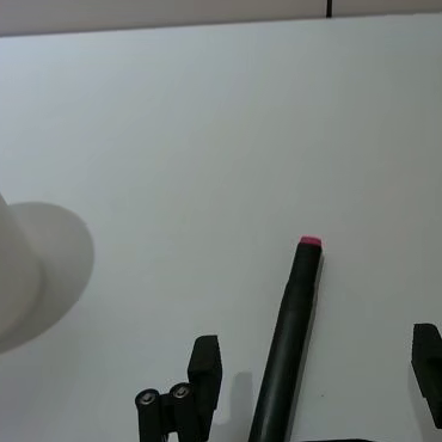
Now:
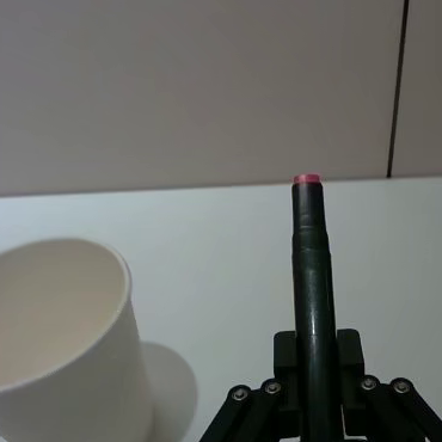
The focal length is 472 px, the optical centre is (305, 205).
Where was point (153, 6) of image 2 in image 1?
out of view
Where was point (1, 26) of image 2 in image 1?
out of view
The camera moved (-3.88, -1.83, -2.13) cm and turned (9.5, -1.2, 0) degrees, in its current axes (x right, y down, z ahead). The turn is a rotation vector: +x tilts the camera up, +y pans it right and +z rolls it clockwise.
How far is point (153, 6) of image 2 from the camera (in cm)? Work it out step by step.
Match in image 1: out of view, so can't triangulate
Depth ≈ 39.2 cm
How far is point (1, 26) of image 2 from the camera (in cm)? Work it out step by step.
Match in image 1: out of view, so can't triangulate
Depth ≈ 39.5 cm
